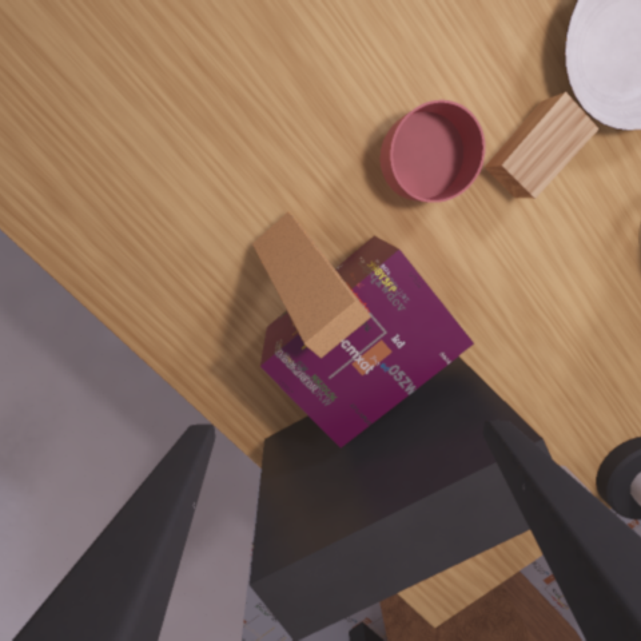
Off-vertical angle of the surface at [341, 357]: 90 deg
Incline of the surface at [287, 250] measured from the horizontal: 63 deg
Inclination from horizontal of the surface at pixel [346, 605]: 0 deg
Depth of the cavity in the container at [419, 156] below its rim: 0.037 m
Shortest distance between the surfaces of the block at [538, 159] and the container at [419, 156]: 0.018 m
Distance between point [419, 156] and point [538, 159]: 0.089 m
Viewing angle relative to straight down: 17 deg
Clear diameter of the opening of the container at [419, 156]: 0.067 m
